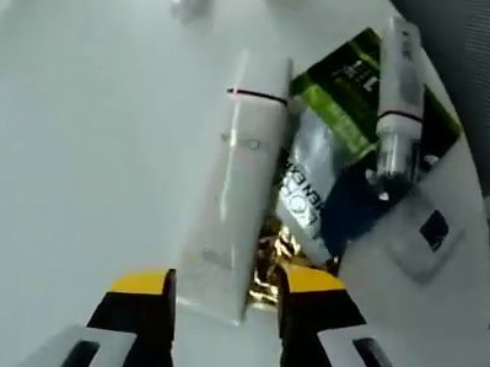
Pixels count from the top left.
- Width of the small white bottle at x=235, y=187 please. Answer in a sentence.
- Width-wise, the small white bottle at x=235, y=187 comes in at 0.038 meters.
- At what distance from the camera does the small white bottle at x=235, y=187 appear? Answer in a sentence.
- From where the picture was taken, the small white bottle at x=235, y=187 is about 0.155 meters away.
